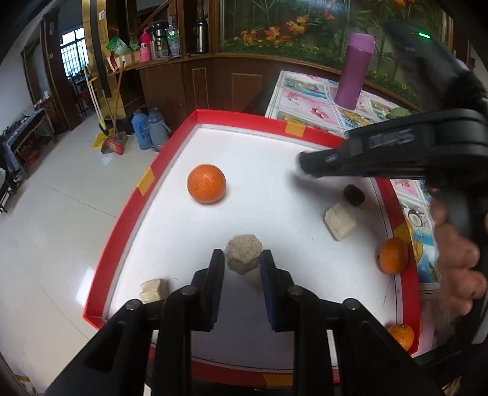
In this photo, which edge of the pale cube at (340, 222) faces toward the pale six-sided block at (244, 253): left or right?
left
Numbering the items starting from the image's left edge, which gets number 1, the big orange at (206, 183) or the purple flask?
the big orange
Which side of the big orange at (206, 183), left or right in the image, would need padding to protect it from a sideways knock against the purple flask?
right
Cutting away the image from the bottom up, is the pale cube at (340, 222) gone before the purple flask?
yes
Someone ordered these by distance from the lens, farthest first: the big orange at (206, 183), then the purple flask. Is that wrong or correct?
wrong
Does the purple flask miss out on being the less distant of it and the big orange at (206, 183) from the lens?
yes
